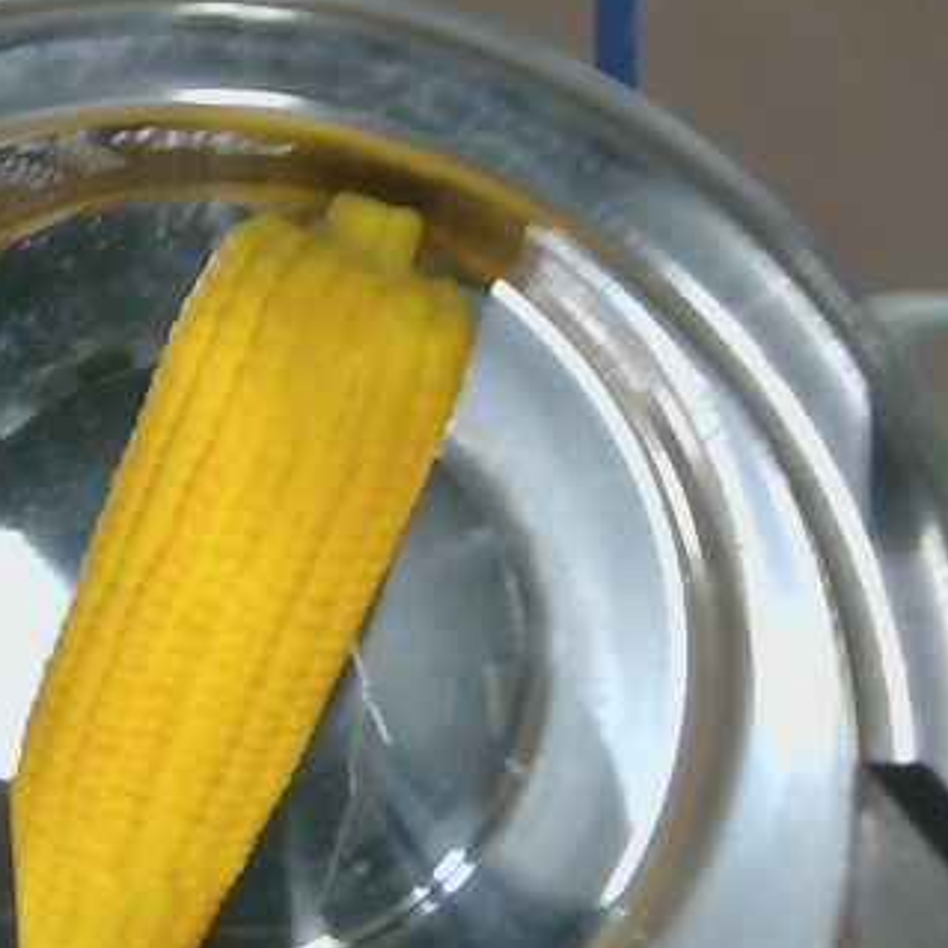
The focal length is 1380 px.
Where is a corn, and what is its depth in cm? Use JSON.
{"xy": [304, 384], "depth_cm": 21.7}
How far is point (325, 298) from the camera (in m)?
0.217
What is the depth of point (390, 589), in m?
0.288
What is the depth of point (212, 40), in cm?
19.0
